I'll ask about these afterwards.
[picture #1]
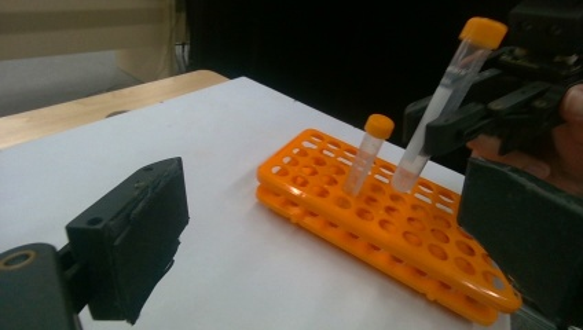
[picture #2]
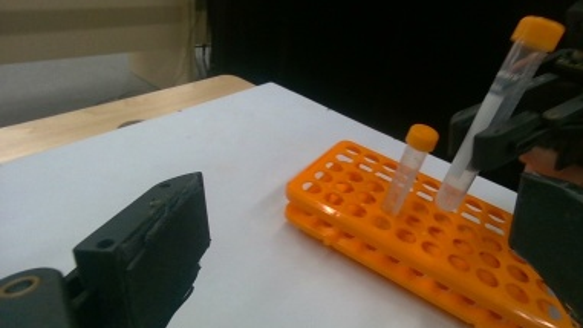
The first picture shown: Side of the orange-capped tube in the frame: right.
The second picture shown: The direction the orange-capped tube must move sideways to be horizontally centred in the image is left.
